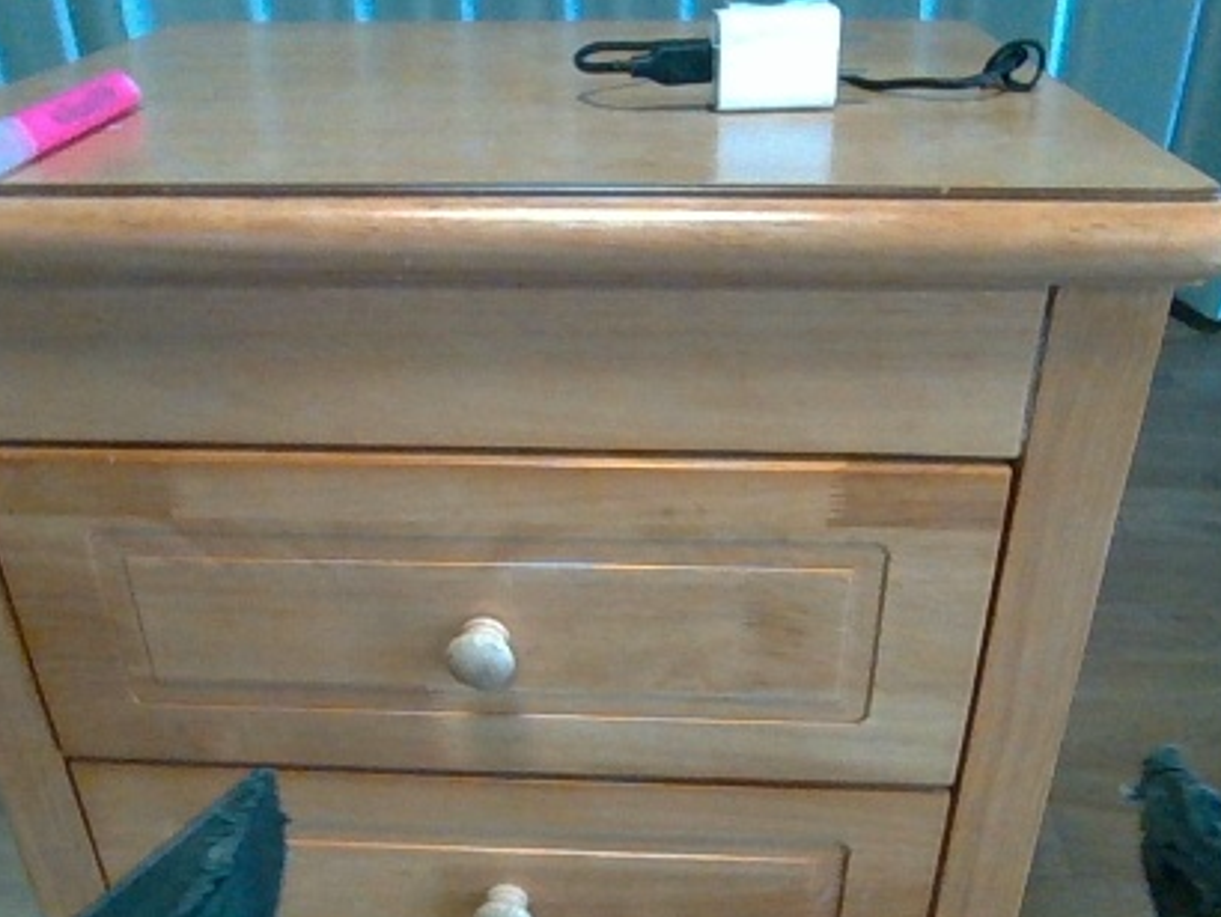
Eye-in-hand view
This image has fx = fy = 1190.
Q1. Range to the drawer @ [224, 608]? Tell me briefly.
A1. Measured from the camera, the drawer @ [224, 608] is 44.9 centimetres away.

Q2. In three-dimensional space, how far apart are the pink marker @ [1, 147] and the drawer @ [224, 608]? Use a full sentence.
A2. The vector from the pink marker @ [1, 147] to the drawer @ [224, 608] has a length of 17.6 centimetres.

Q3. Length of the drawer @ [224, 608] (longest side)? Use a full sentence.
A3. The actual length of the drawer @ [224, 608] is close to 36.4 centimetres.

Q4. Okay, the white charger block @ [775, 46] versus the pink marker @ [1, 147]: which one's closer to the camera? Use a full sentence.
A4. Comparing how far the white charger block @ [775, 46] and the pink marker @ [1, 147] are from the camera, the nearer is the pink marker.

